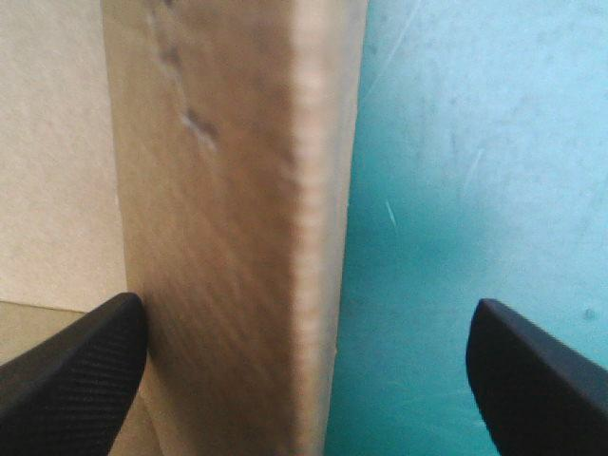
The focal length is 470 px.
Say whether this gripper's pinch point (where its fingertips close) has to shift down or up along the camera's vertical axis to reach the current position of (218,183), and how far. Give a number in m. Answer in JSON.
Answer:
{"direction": "up", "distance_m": 0.036}

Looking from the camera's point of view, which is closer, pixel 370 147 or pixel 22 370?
pixel 22 370

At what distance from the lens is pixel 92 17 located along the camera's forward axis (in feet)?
0.529

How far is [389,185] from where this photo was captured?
166 millimetres

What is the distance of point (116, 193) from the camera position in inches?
6.87

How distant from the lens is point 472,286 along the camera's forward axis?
17.0 centimetres

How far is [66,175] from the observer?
175 millimetres

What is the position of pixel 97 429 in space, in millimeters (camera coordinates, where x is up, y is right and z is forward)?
(-46, -42, 98)

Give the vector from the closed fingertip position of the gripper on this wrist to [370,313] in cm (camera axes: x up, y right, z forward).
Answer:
(-0.8, 2.4, 5.5)

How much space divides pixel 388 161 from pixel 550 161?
0.173ft

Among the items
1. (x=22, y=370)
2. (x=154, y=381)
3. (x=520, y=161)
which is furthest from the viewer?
(x=520, y=161)

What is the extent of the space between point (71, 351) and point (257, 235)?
4.2cm

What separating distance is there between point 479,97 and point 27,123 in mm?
159

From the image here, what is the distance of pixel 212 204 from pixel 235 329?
25 mm

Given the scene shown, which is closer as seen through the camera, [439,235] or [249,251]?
[249,251]

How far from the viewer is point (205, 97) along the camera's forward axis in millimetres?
82

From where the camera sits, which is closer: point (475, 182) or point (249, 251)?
point (249, 251)

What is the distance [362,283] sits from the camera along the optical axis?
6.91 inches

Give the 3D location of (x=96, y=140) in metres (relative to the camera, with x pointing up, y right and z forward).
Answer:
(0.024, -0.075, 0.171)

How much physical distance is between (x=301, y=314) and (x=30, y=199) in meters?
0.141

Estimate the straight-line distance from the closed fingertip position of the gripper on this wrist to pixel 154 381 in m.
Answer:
0.045

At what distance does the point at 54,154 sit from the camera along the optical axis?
174 millimetres

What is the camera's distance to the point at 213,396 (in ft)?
0.343

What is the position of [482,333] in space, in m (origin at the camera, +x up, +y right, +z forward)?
(-0.031, 0.043, 0.113)

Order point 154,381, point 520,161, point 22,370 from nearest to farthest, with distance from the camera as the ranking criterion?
point 22,370
point 154,381
point 520,161

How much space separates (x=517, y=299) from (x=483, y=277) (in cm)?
1.4

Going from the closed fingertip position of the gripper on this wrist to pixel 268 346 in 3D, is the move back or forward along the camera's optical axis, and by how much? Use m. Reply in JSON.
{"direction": "back", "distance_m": 0.034}
